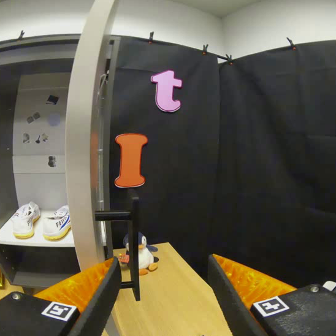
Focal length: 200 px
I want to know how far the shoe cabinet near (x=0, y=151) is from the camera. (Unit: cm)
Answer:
From the lens, the shoe cabinet near (x=0, y=151) is about 48.3 cm away.
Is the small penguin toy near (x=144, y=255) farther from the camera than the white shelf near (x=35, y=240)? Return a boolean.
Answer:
True
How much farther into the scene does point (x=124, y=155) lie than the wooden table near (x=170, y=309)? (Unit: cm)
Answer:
The camera's distance to point (x=124, y=155) is greater than its distance to the wooden table near (x=170, y=309) by 41.9 cm.
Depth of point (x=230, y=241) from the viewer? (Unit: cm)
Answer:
The z-distance from the camera to point (x=230, y=241) is 113.0 cm.
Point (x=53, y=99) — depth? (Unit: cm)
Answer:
The z-distance from the camera to point (x=53, y=99) is 62.4 cm.
